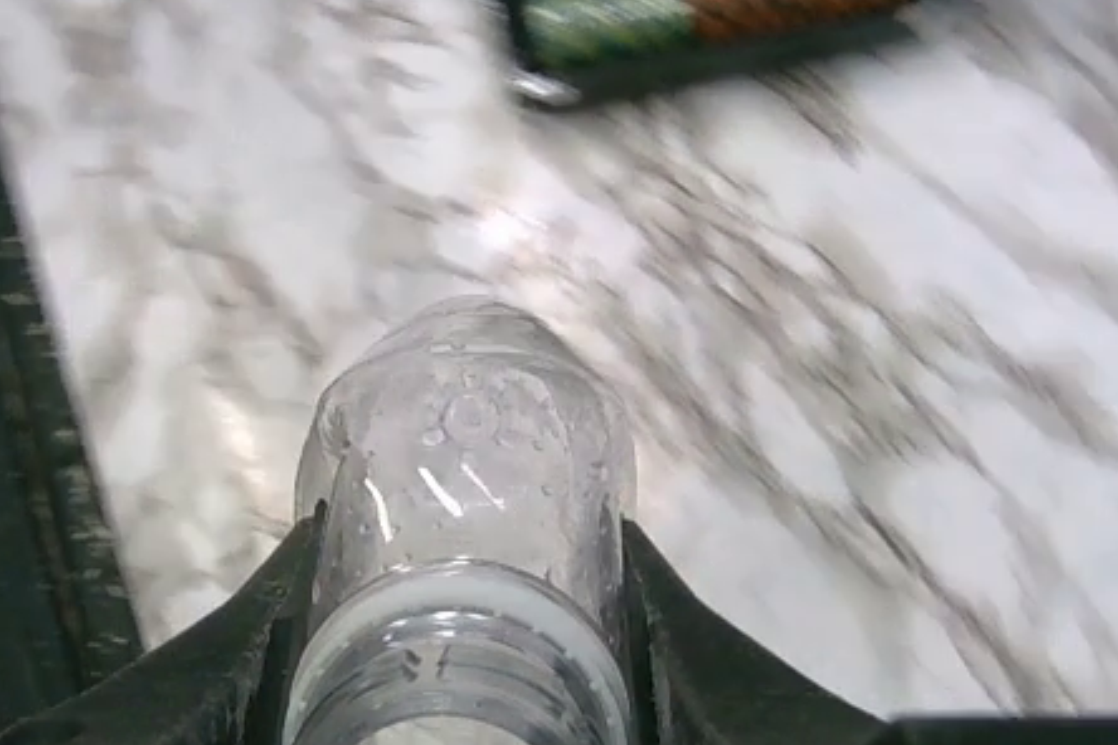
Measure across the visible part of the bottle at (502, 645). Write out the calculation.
True size ~ 3.3 cm
Opposite edges: (309, 631), (618, 654)
Size in pixels = sqrt((618 - 309)**2 + (654 - 631)**2) = 310 px
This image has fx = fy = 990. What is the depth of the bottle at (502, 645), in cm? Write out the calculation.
Depth = focal length * true size / size in pixels = 990 * 3.3 / 310 = 10.5 cm
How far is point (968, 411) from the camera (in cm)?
41.8
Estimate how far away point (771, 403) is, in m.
0.428
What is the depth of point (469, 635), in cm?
10.2
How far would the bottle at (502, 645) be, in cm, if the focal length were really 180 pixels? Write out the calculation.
Depth = focal length * true size / size in pixels = 180 * 3.3 / 310 = 1.9 cm
